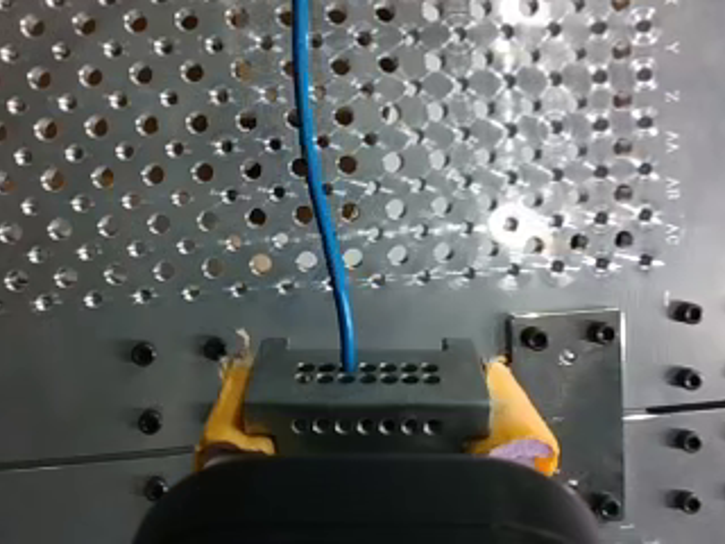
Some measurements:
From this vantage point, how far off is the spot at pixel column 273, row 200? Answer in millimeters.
288
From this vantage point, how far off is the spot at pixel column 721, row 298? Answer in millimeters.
313
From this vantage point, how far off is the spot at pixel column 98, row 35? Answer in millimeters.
274
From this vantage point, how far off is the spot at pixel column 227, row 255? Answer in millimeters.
289
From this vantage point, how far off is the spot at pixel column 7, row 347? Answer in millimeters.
284
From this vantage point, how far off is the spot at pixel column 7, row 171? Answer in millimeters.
276
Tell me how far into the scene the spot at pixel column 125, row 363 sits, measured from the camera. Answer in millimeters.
290
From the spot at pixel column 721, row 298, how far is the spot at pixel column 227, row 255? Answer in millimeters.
223
